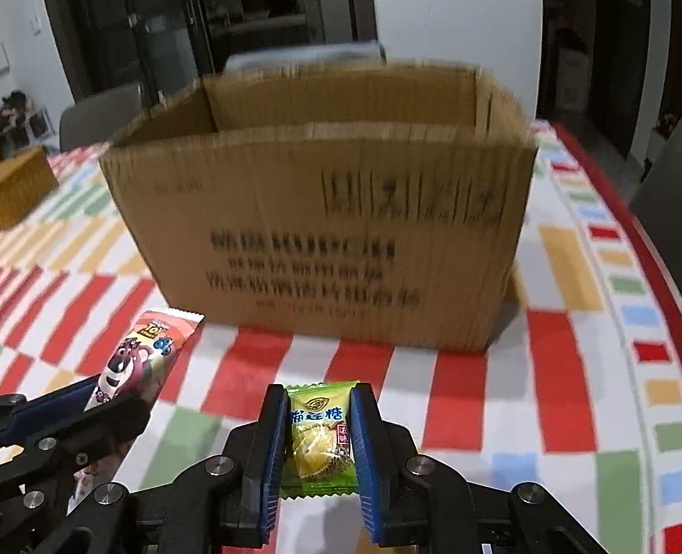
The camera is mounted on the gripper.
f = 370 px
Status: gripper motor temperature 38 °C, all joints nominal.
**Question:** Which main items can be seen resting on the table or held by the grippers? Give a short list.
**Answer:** Large cardboard box, small wrapped candy, pink packet, smaller brown box

**Question:** Order the small green durian candy at (317, 438) and the smaller brown box at (5, 193) by distance to the camera: which is closest?
**Answer:** the small green durian candy

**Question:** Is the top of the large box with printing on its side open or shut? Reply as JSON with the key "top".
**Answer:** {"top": "open"}

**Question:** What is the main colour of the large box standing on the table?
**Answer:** Brown

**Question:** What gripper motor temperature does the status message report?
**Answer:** The gripper motor temperature is reported as 38 °C.

